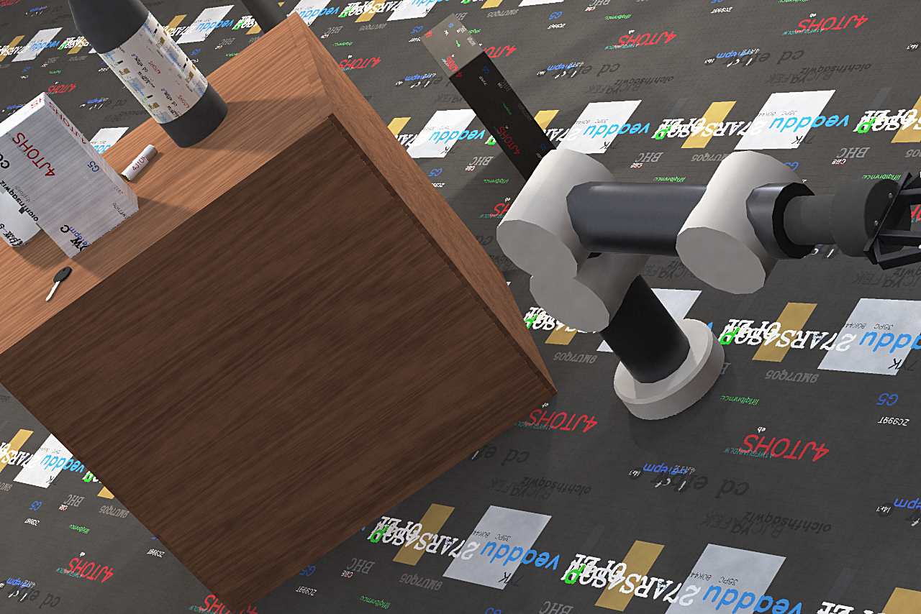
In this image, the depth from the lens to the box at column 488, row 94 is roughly 274cm.
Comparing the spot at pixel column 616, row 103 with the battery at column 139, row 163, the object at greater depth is the spot at pixel column 616, row 103.
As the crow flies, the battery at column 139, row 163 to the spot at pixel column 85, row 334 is 24cm.
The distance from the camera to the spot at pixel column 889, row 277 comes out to 224cm.
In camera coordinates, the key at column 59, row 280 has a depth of 232cm.
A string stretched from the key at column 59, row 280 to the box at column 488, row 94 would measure 69cm.
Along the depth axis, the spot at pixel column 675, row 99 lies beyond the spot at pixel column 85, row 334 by 50cm.
